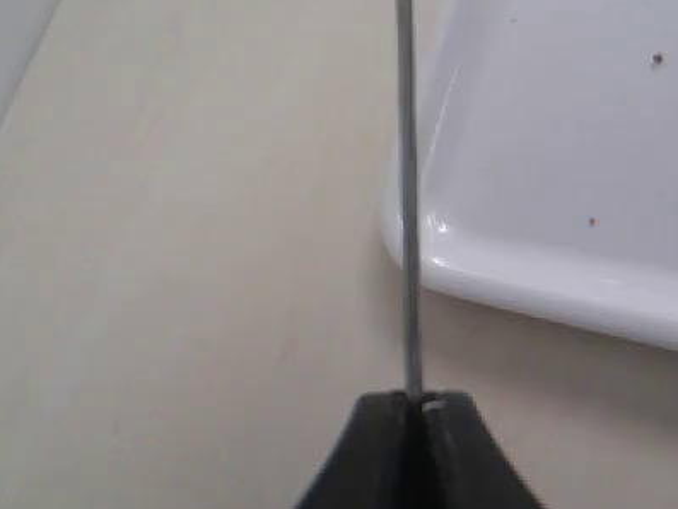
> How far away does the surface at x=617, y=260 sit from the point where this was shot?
198 millimetres
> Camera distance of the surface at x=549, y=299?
199 millimetres
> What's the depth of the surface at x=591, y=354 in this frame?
196 millimetres
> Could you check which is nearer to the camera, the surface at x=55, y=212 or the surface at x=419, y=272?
the surface at x=419, y=272
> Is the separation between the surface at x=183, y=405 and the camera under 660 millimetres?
yes
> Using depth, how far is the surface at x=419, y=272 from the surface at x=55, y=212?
178 millimetres
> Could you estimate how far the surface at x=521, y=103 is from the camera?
228 millimetres
